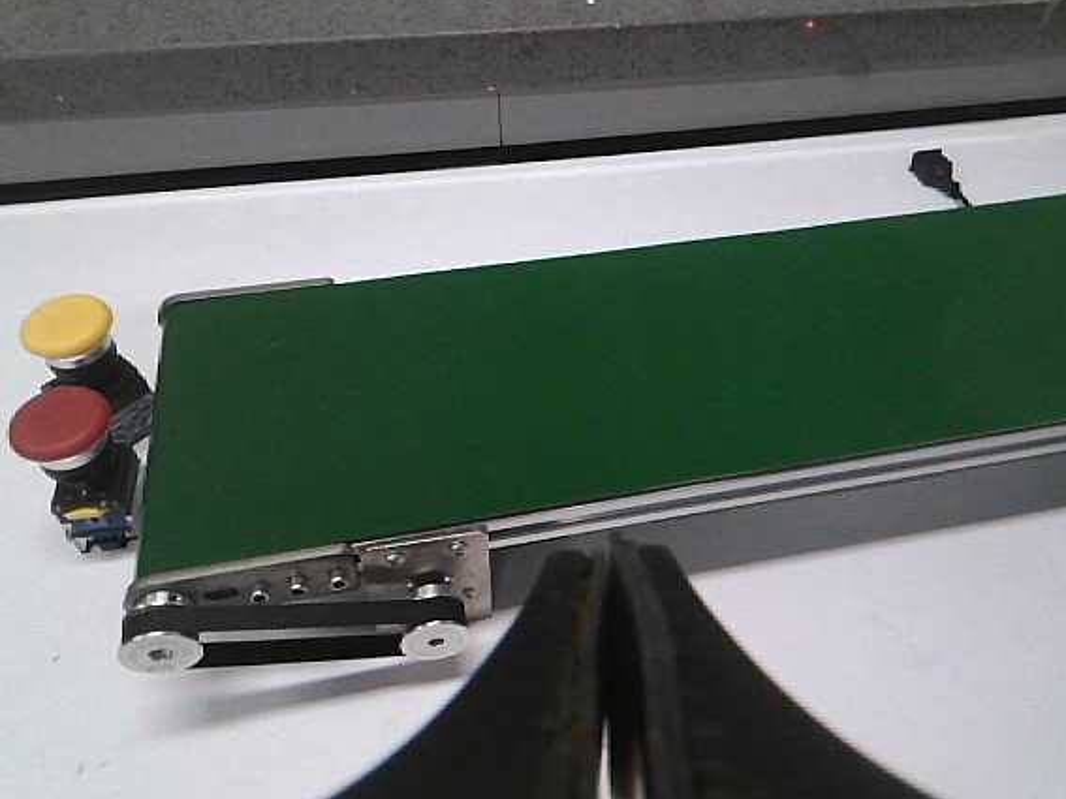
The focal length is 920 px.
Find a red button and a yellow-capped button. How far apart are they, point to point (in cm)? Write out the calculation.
Red button: pixel (61, 422), depth: about 38.1 cm
Yellow-capped button: pixel (68, 326), depth: about 41.8 cm
Gap in the image plane: about 4.6 cm
Depth gap = 41.8 - 38.1 = 3.7 cm
Straight-line distance = sqrt(gap in the image plane^2 + depth gap^2) = sqrt(4.6^2 + 3.7^2) = 5.9 cm
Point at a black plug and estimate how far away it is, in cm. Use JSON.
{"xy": [929, 166], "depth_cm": 62.8}
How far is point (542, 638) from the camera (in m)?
0.095
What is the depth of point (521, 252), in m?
0.574
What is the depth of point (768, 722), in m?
0.078
